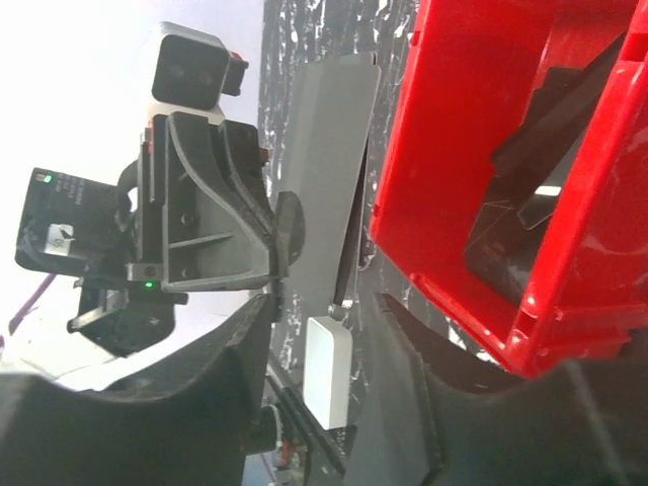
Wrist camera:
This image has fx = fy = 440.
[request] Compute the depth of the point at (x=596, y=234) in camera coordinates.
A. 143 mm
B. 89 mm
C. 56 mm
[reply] A
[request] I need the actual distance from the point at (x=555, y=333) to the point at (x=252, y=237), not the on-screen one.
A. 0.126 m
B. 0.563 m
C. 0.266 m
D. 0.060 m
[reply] A
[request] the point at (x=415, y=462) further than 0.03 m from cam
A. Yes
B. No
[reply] A
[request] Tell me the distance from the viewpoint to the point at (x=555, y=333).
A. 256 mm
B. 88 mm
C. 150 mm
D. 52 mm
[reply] C
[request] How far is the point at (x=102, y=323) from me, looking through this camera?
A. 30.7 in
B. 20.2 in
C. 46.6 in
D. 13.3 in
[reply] D
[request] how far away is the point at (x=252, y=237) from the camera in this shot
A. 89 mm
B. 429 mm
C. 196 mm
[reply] C
